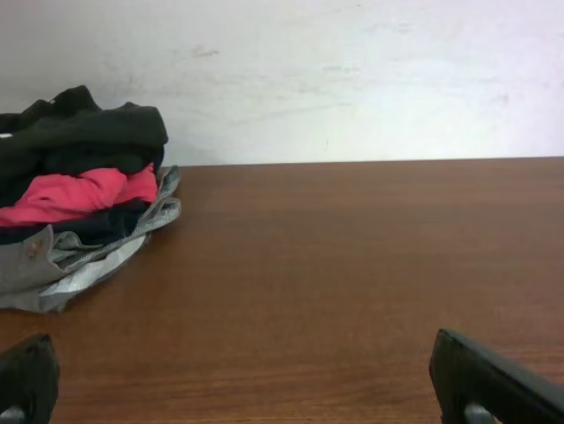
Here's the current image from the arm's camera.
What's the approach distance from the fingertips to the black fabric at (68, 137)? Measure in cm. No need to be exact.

30 cm

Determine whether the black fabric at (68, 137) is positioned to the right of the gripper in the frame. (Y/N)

N

